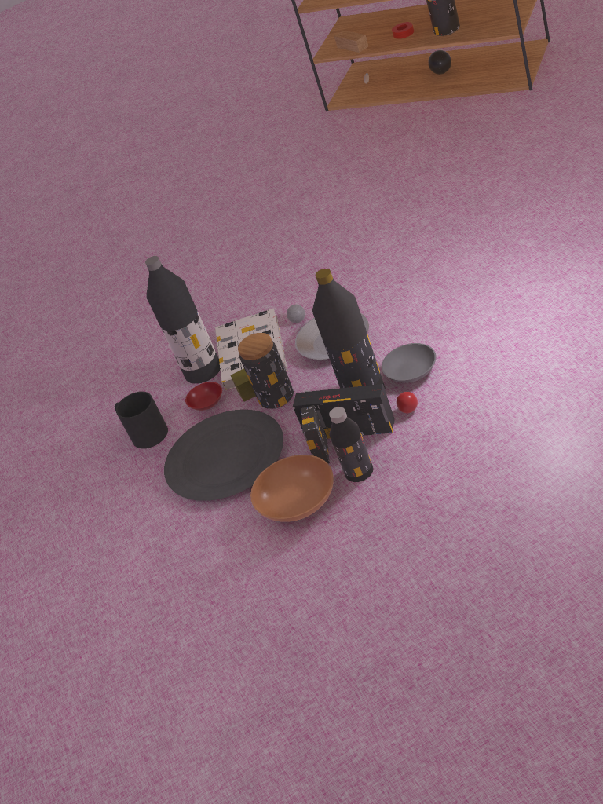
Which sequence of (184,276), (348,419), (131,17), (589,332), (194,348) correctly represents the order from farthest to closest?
(131,17) > (184,276) > (194,348) > (589,332) > (348,419)

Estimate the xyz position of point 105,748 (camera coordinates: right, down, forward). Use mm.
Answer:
(-323, 572, 1864)

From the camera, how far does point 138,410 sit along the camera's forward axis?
2.439 meters

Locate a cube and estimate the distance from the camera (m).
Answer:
(243, 385), 2.402 m

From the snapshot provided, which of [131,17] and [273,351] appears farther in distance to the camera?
[131,17]

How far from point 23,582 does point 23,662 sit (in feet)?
0.656

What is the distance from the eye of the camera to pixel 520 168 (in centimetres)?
278.6

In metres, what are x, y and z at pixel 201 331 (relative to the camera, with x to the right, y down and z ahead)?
(-0.218, -0.153, 2.460)

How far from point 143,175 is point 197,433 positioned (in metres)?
1.252

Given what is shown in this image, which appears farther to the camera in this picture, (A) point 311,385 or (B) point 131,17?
(B) point 131,17

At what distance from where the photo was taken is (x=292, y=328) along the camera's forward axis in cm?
257.3

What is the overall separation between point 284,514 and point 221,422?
1.075 feet

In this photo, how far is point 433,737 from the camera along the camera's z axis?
170.1 cm

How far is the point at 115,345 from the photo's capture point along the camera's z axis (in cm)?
273.2

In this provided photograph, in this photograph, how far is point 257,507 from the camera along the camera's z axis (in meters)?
2.131

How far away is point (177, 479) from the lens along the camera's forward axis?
2288 millimetres

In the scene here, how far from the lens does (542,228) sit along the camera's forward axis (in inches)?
101.28

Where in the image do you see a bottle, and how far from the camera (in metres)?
(349, 447), 2.088 metres

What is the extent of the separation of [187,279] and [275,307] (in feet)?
1.038
